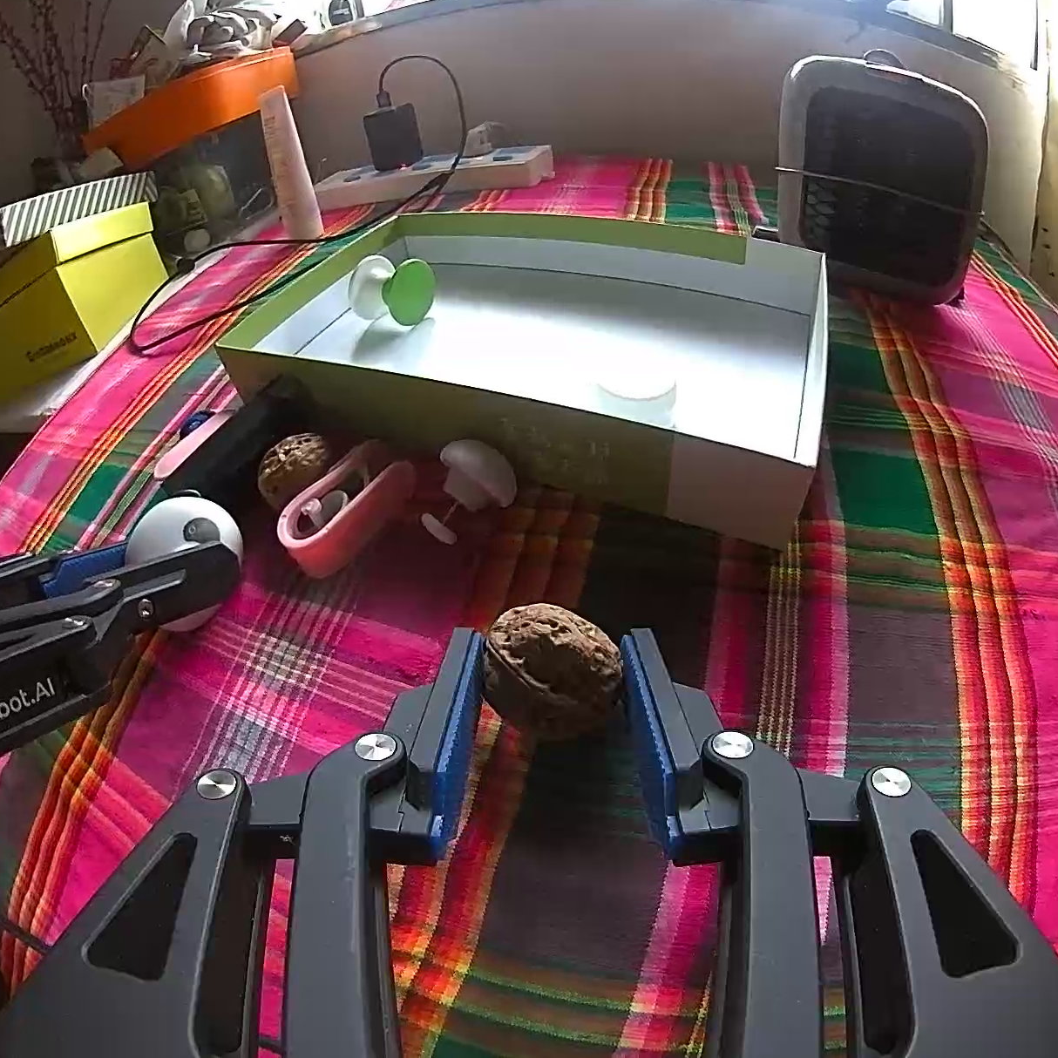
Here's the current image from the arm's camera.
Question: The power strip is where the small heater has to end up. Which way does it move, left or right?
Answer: left

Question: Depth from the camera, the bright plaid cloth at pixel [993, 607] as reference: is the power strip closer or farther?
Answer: farther

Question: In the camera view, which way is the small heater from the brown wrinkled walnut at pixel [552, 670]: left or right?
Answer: right

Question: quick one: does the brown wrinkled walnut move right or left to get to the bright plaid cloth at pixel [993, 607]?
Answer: right

